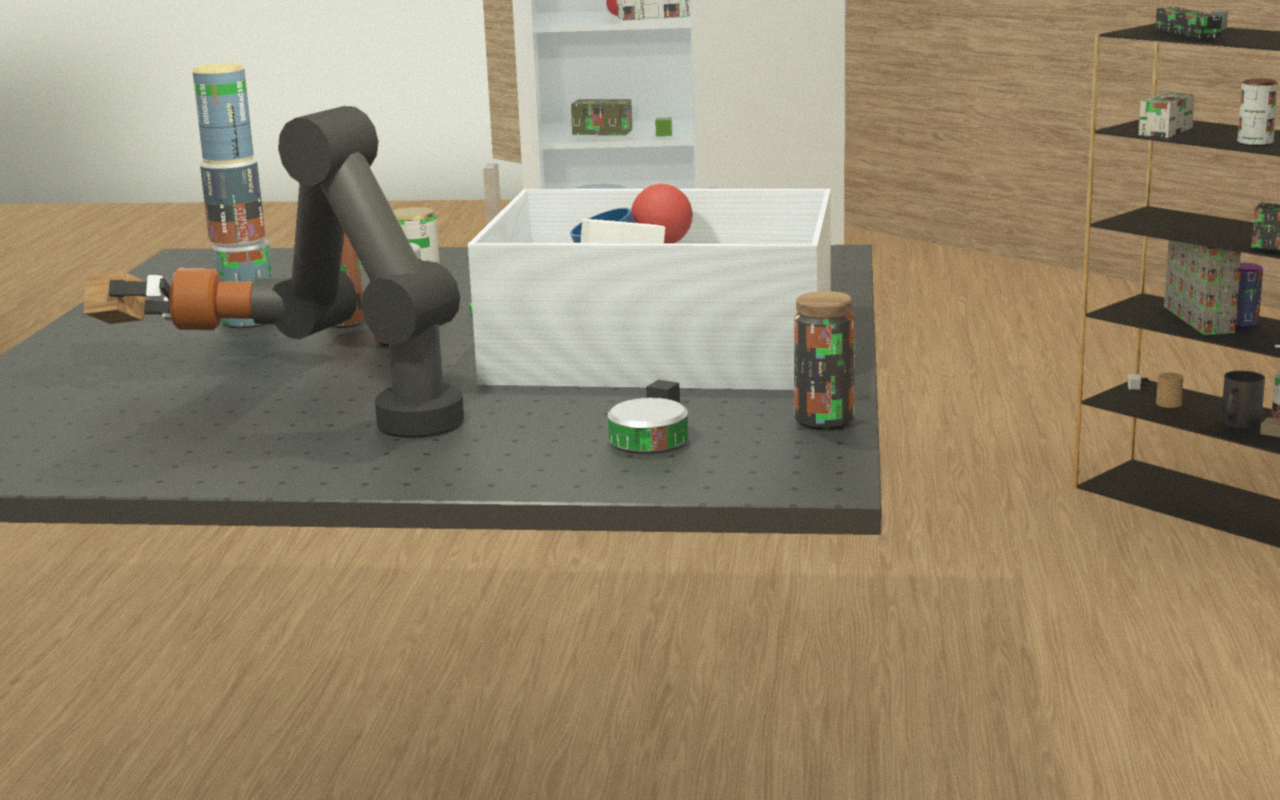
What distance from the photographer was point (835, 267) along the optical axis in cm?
251.9

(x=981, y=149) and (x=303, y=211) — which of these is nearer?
(x=303, y=211)

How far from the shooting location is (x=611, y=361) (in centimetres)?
202.7

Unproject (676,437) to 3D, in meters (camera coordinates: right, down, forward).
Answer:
(0.038, 0.039, 1.826)

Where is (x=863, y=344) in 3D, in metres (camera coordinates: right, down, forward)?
(0.277, -0.069, 2.160)

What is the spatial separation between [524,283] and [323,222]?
0.780ft

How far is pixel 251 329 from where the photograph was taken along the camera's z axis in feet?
7.60

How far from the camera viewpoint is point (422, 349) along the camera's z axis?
6.176 ft

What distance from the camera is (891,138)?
6.01 metres

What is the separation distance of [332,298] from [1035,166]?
391.0 cm

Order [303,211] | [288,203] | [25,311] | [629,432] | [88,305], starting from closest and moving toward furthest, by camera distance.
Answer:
[629,432]
[303,211]
[88,305]
[25,311]
[288,203]

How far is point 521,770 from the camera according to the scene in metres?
2.79

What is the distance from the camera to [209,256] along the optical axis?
271.4 cm

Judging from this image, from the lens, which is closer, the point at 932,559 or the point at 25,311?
the point at 932,559

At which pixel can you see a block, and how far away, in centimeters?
(109, 304), 209.4 centimeters

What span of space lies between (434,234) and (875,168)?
3.90m

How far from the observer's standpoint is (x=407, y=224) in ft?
7.79

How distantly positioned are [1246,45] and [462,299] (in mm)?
1728
